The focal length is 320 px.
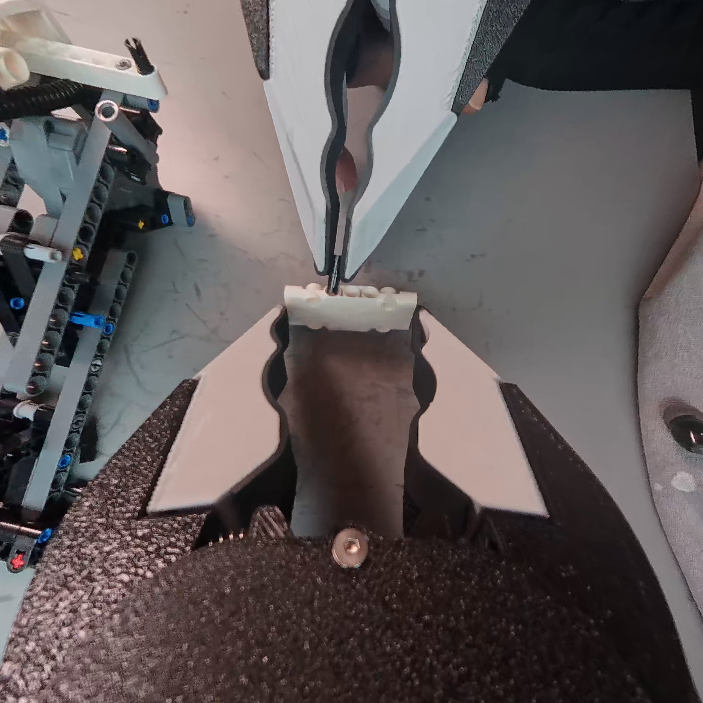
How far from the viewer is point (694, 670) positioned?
12.9 cm

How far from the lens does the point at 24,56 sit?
11.0 cm

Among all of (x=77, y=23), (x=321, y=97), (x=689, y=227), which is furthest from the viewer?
(x=77, y=23)

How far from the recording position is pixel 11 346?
0.435 feet

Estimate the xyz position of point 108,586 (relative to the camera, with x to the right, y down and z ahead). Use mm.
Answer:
(-39, 37, 52)

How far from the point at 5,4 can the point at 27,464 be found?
158 millimetres

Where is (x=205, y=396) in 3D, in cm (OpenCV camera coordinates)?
(-4.0, 1.2, 8.7)

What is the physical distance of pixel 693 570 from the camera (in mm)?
136

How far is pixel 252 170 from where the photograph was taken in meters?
0.172

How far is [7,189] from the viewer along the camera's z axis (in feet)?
0.381

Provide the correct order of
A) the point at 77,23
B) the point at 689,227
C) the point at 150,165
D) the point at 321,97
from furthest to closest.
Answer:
the point at 77,23
the point at 689,227
the point at 150,165
the point at 321,97

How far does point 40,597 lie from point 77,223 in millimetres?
114

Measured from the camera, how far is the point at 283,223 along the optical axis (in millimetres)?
166

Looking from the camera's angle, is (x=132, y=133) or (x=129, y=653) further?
(x=132, y=133)

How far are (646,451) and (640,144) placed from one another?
0.572 feet

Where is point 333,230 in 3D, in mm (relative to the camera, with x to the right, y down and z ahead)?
(-7, -47, 121)

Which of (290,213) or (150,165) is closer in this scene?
(150,165)

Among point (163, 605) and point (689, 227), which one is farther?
point (689, 227)

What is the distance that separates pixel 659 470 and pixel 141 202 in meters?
0.264

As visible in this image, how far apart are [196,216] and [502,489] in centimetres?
18.0

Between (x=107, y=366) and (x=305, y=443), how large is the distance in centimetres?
9.9

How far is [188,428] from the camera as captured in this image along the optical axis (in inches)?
3.08

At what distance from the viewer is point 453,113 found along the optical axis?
95 mm
